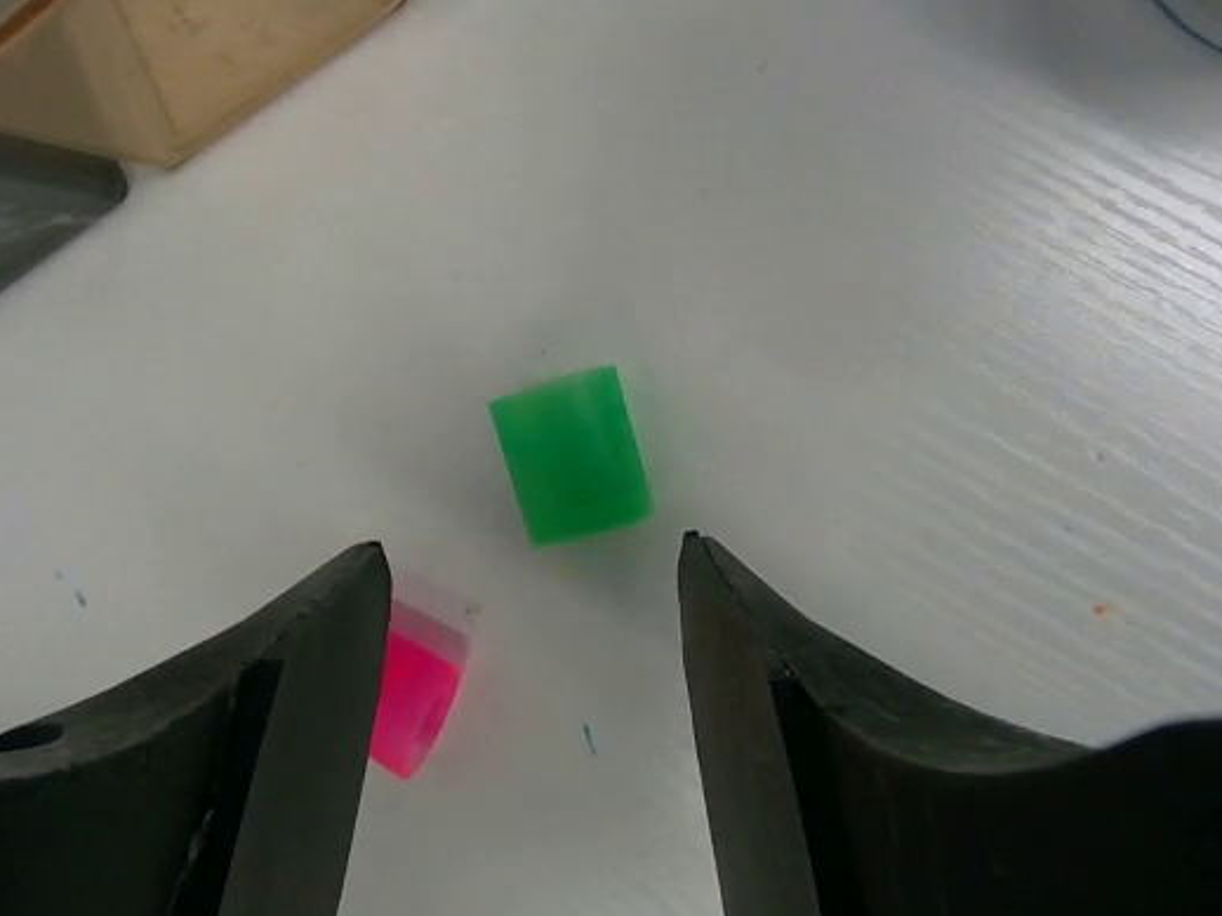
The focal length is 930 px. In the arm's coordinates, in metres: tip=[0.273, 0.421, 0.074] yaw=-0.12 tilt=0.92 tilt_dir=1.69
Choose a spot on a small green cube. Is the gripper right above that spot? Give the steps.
Small green cube: pixel (568, 443)
Going straight down, the gripper lands at: (589, 541)
Gap right in the picture: about -0.003 m
Gap up in the picture: about 0.019 m
Picture right, in the arm's axes = (cos(yaw), sin(yaw)) = (cos(-0.12), sin(-0.12)) = (0.993, -0.120)
Picture up, in the arm's axes = (-sin(yaw), cos(yaw)) = (0.120, 0.993)
Move = gap right * picture right + gap up * picture up = -0.003 * (0.993, -0.120) + 0.019 * (0.120, 0.993) = (-0.001, 0.019) m
Target = tip + move = (0.273, 0.421) + (-0.001, 0.019) = (0.272, 0.440) m
Length of the move = sqrt((-0.001)^2 + 0.019^2) = 0.019 m
Lined up (within 0.02 m)? 0.019 < 0.02, so yes
